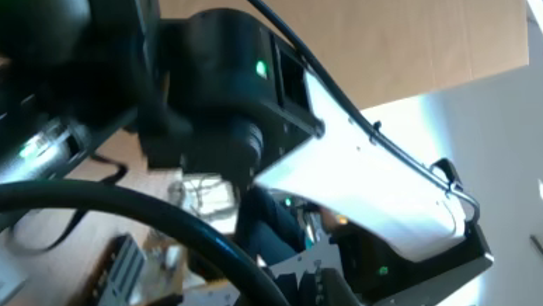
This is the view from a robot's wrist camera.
Q: Which one is farther, camera-wise: the point at (155, 63) or the point at (376, 296)?
A: point at (376, 296)
Q: Seen from the camera, which is farther off, the point at (39, 31) or the point at (456, 188)?
A: point at (456, 188)
Q: I'd like to know the distance between the point at (155, 63) and the point at (376, 296). Give it in cm. Digits only.
A: 26.7
Q: need distance the point at (456, 188) to the point at (451, 72)
Give it in cm. Digits only.
A: 69.2
Q: Tell me how far into the scene the point at (451, 72) sits, measured from the camera. Give it in cm. Digits only.
A: 96.9
Q: So how far away from us is the point at (498, 190) in this picture, in cm? Digits only.
A: 460.4
